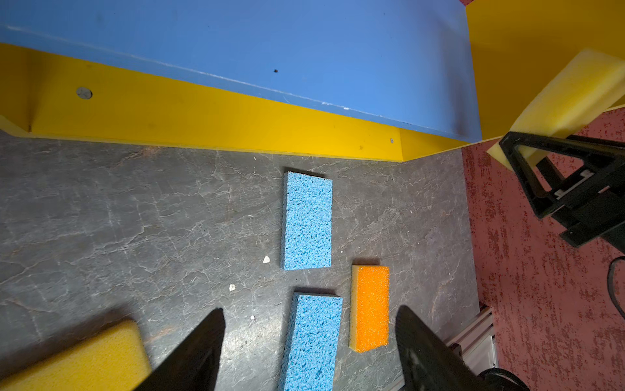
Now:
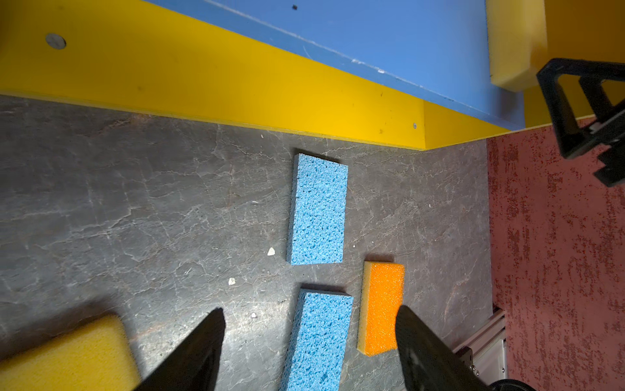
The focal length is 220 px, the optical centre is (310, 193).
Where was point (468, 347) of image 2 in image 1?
[457, 344]
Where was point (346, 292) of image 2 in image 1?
[336, 294]
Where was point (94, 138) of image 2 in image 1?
[113, 168]
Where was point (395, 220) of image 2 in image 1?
[379, 226]
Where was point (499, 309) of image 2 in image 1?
[486, 306]
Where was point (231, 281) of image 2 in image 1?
[232, 287]
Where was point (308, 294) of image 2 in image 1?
[300, 296]
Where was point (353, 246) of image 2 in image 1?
[341, 252]
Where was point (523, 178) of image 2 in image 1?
[497, 182]
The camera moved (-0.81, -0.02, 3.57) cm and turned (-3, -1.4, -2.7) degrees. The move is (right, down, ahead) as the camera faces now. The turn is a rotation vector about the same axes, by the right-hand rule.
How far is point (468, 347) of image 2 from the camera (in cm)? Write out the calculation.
In image 1: (457, 344)
Lens distortion: small, but non-square pixels can throw off triangulation
Depth by eye ≈ 46.4 cm
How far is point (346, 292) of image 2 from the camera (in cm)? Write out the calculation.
In image 1: (336, 294)
Lens distortion: small, but non-square pixels can throw off triangulation
Depth by eye ≈ 30.4 cm
